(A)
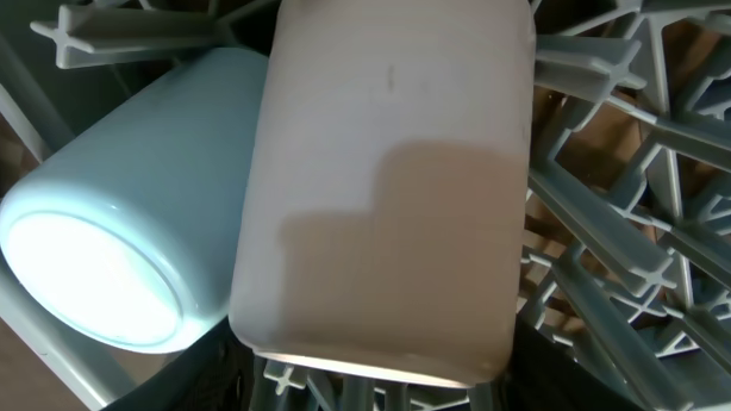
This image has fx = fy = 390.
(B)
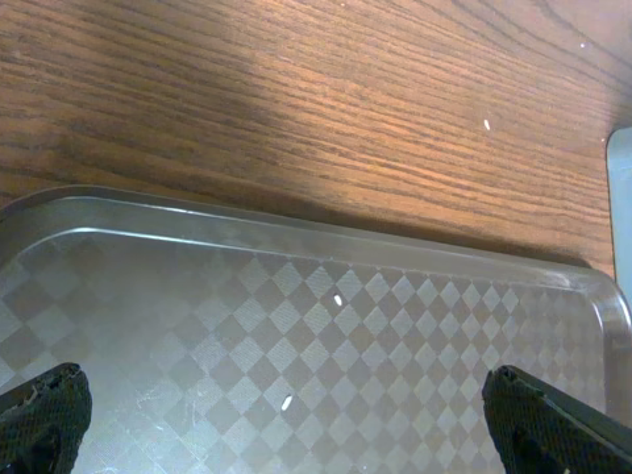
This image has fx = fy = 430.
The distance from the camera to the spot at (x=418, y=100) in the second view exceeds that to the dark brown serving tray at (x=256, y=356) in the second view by 6.8 cm.
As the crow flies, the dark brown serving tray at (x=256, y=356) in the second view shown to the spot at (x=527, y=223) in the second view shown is 21.4 cm.
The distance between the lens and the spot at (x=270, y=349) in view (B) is 19.9 cm.
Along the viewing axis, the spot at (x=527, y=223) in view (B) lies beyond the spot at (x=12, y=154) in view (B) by 14.8 cm.
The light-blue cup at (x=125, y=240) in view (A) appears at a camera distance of 7.8 cm.
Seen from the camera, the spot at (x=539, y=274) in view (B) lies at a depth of 29.5 cm.
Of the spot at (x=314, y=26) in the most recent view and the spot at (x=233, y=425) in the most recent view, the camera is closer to the spot at (x=233, y=425) in the most recent view.
